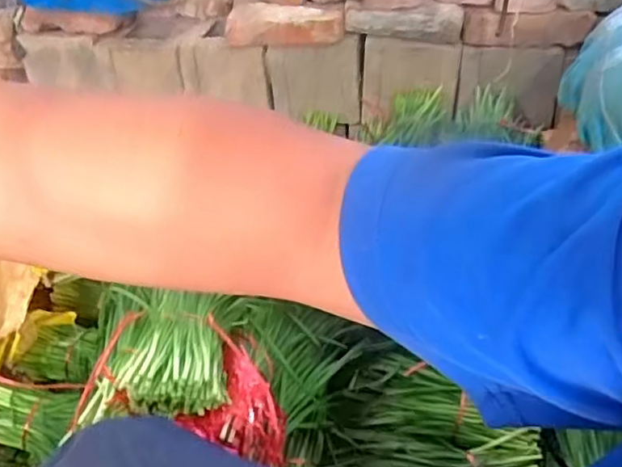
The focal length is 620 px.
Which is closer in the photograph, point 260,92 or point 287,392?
point 287,392

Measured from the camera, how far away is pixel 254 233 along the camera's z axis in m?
0.244

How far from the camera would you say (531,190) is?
0.218 m

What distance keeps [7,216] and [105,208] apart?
0.033 m

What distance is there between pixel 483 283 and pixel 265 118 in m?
0.112

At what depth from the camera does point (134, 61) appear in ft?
4.565

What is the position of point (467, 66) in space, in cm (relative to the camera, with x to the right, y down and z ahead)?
(30.6, -32.7, 121.5)

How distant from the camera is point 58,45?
1.436 m

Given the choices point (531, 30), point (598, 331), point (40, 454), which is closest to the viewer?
point (598, 331)

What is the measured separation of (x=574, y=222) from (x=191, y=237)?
13.6cm

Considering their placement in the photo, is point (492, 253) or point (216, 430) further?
point (216, 430)

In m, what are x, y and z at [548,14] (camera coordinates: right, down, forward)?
(0.442, -0.407, 1.155)

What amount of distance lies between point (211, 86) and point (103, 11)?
0.316m

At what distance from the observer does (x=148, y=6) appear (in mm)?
1466

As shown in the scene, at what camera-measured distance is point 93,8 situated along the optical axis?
1460mm

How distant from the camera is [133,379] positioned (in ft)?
2.258

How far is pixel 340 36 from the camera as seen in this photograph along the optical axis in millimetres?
1261

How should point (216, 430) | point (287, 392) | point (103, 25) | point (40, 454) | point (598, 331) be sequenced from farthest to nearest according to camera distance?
point (103, 25)
point (40, 454)
point (287, 392)
point (216, 430)
point (598, 331)

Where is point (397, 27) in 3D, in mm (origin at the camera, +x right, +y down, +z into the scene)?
(171, -411, 1230)

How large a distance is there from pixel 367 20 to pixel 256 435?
0.877m

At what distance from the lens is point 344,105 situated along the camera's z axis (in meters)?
1.461

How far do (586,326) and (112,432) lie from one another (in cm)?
45.1

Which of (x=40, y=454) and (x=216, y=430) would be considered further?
(x=40, y=454)
